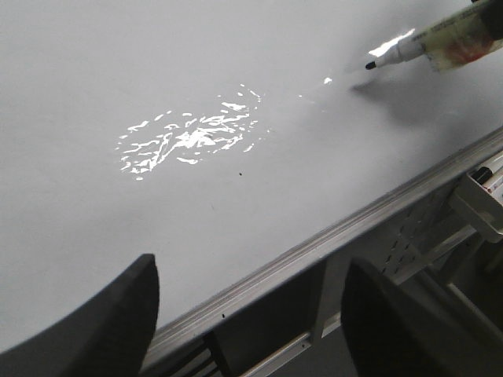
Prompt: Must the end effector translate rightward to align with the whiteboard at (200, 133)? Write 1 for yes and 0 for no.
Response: 0

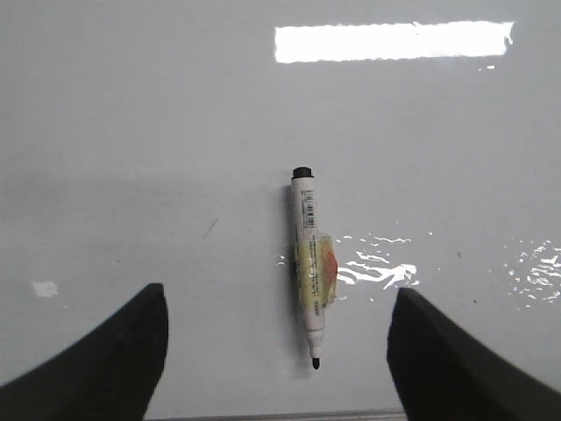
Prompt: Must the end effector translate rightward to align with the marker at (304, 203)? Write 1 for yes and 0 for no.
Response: 1

